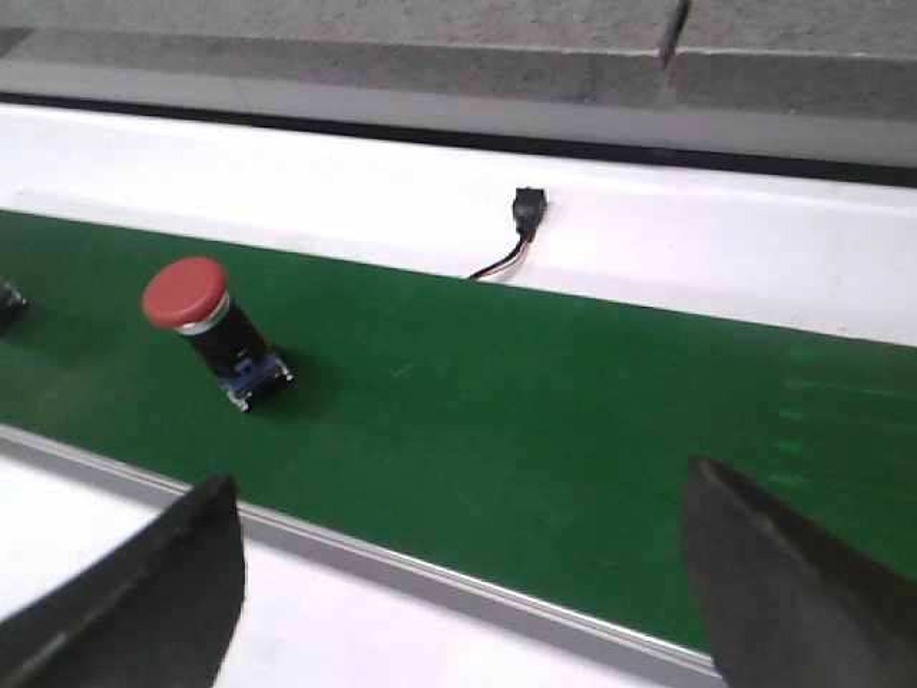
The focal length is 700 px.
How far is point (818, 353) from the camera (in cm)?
30.3
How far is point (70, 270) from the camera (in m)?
0.448
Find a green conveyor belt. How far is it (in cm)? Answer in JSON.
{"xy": [497, 433], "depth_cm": 31.4}
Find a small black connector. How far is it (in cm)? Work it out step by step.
Position in the image: (530, 204)
Edge pixels: (522, 237), (534, 188)
Span in the image = sqrt((534 - 522)^2 + (237 - 188)^2) = 50 px
Actual span ≈ 3.5 cm
Distance = focal length * actual span / span in the image = 700 * 3.5 / 50 = 49.0 cm
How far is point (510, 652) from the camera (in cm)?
32.3
